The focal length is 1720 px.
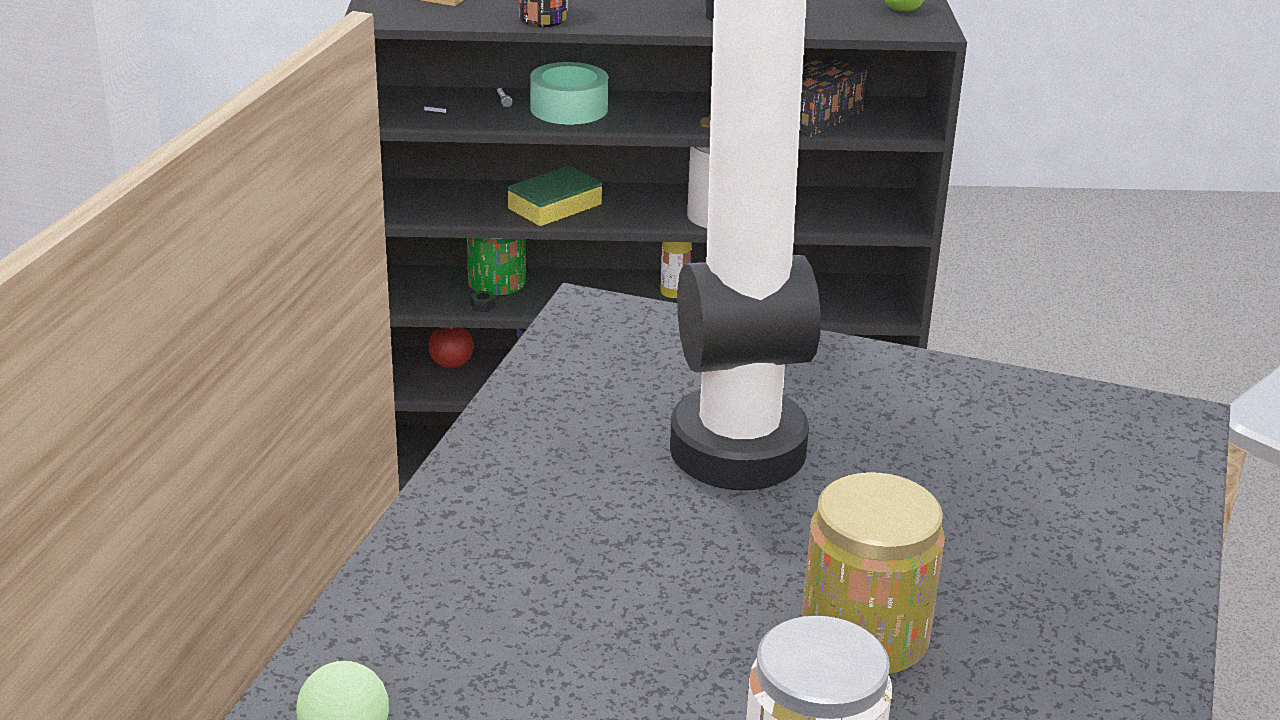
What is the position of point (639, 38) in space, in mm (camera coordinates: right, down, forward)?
(-1, -419, 2242)

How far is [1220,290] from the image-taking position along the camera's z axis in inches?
127.27

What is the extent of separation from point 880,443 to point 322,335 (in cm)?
52.4

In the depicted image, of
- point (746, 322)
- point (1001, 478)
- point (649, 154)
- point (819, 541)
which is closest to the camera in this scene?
point (819, 541)

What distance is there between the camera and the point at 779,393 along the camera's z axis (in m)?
1.33

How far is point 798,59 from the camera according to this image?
1.20m

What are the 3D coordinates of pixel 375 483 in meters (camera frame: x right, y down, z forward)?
(-0.269, 0.126, 1.754)

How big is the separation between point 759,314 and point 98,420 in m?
0.48

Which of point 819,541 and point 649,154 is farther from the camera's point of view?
point 649,154

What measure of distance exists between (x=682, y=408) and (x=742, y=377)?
0.08 metres

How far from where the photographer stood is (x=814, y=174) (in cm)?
252.6

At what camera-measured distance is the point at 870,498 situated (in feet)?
3.72

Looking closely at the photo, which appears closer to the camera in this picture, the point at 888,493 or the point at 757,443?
the point at 888,493

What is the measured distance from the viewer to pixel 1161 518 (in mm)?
1315

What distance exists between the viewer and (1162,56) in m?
3.46

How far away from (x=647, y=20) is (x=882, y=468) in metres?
1.09

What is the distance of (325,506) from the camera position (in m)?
1.65

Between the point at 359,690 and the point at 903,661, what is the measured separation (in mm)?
359

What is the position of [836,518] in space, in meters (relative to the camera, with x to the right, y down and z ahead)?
(0.127, 0.103, 1.114)

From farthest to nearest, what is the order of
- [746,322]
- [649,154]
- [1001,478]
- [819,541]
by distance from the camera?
1. [649,154]
2. [1001,478]
3. [746,322]
4. [819,541]

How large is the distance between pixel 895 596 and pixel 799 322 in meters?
0.25

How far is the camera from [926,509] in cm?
112.5
